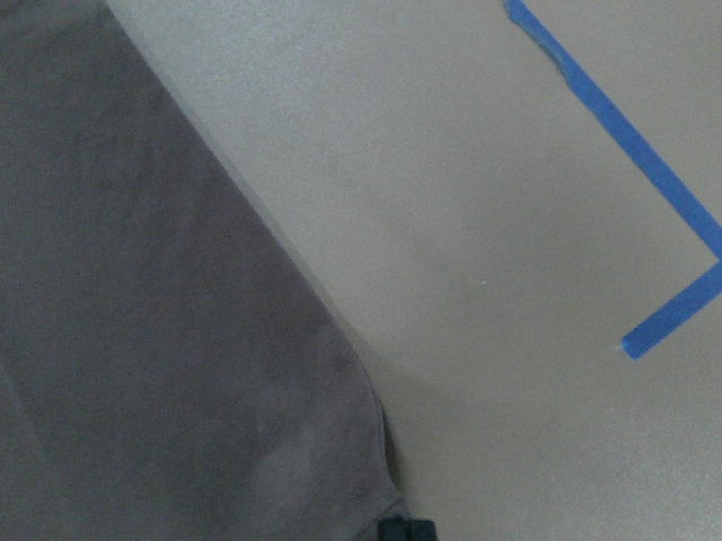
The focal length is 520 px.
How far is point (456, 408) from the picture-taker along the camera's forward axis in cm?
21.2

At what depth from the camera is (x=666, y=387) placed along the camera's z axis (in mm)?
210

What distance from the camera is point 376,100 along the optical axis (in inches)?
9.19

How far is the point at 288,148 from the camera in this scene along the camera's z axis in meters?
0.232

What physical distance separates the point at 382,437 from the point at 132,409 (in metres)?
0.105

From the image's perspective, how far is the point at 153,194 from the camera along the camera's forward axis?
232 millimetres

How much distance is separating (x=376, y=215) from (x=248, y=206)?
5.6cm

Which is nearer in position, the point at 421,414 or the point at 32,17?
the point at 421,414

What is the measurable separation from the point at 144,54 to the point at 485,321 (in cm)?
19.7

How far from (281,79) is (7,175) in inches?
5.18

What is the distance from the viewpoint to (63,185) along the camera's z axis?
0.234 meters

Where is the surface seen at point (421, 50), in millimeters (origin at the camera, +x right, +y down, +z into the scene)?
(27, -99, 236)

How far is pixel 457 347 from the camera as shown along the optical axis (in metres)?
0.216

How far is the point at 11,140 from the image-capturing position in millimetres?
238

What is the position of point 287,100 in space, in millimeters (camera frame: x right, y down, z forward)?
(-34, -76, 235)

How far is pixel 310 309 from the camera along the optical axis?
22.1 cm

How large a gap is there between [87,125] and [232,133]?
0.222 feet

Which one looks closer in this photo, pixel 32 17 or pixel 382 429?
pixel 382 429

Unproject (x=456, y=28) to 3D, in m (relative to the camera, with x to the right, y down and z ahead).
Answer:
(0.043, -0.109, 0.237)

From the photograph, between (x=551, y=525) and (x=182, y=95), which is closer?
(x=551, y=525)

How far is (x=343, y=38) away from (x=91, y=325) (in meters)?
0.169
